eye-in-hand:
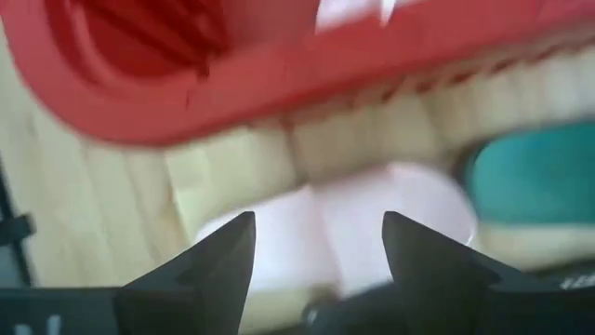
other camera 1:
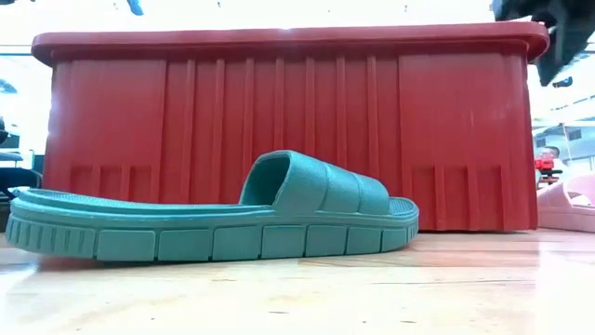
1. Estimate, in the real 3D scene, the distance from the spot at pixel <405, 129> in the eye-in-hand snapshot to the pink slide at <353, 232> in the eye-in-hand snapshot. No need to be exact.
about 11 centimeters
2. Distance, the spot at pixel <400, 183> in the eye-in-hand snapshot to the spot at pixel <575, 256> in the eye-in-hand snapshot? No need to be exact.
about 17 centimeters
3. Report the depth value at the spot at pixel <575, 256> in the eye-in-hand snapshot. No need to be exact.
about 26 centimeters
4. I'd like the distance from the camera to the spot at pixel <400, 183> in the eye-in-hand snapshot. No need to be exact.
about 25 centimeters
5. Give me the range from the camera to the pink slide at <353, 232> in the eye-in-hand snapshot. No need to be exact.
about 23 centimeters
